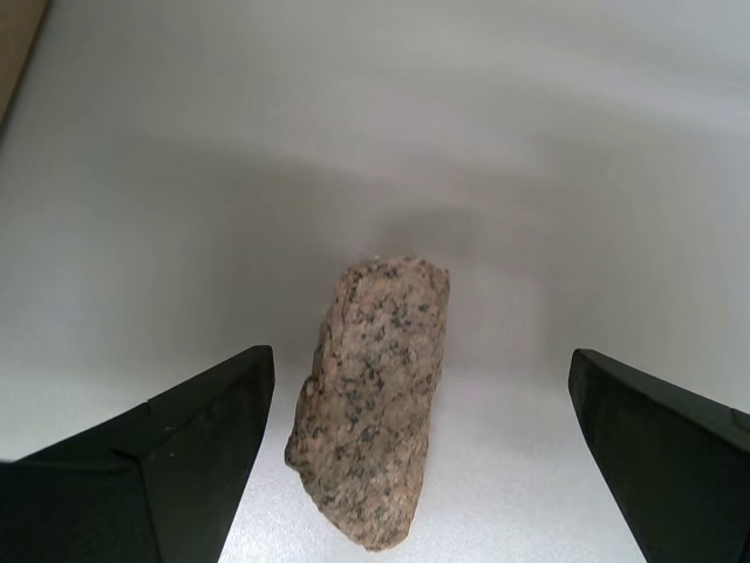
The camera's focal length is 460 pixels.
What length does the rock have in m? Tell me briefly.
0.059 meters or so.

